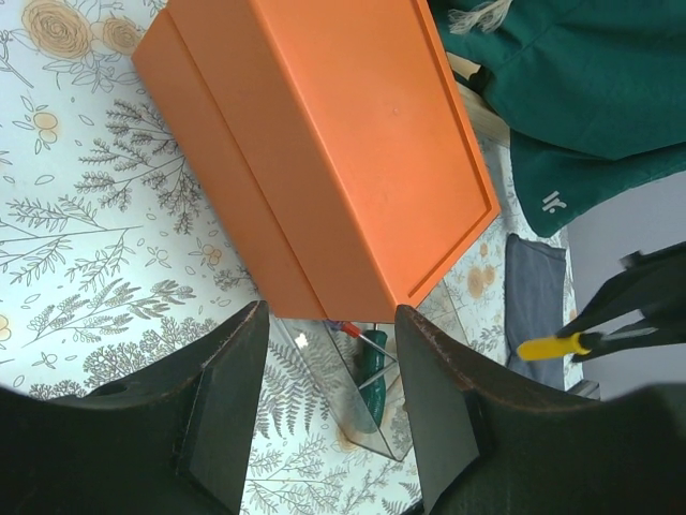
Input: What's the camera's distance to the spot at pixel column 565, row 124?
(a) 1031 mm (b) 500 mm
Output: b
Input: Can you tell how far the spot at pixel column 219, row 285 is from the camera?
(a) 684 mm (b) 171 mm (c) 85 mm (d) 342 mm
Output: d
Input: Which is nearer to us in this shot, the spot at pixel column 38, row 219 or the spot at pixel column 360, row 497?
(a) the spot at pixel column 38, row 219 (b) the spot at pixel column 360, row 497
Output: a
